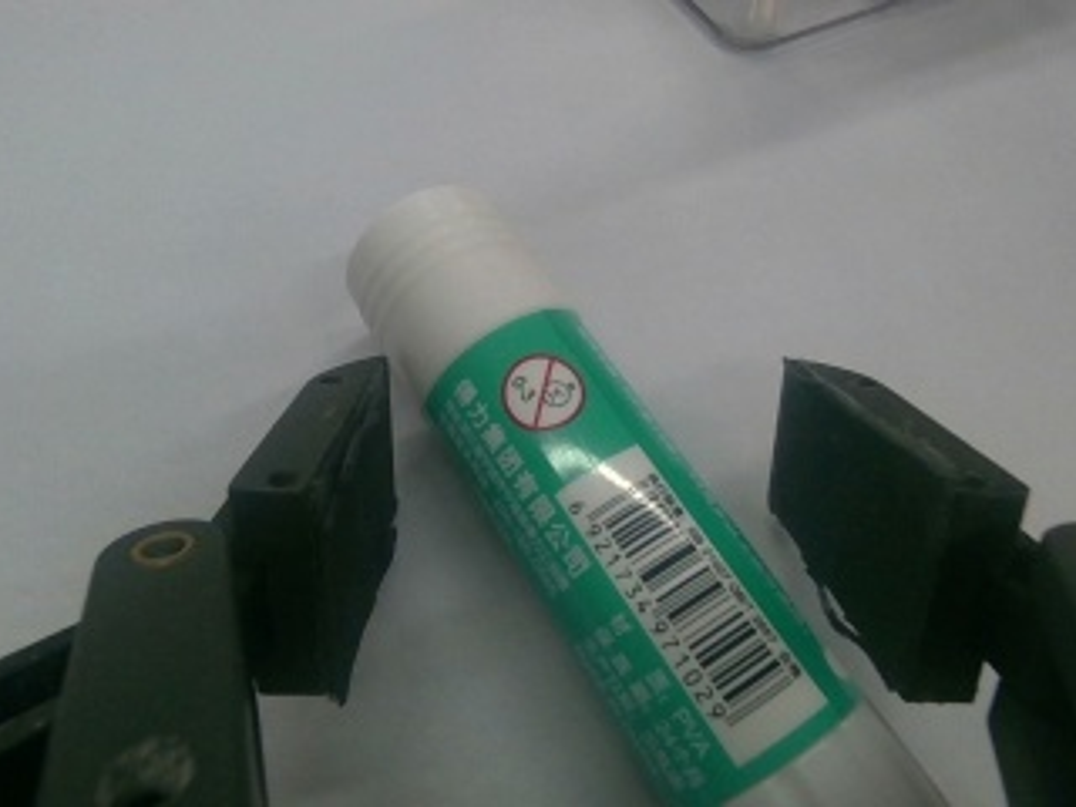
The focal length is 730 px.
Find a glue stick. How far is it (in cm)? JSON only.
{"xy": [751, 731], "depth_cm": 7.1}
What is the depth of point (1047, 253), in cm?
13.4
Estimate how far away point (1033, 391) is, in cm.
11.9
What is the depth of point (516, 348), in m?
0.09
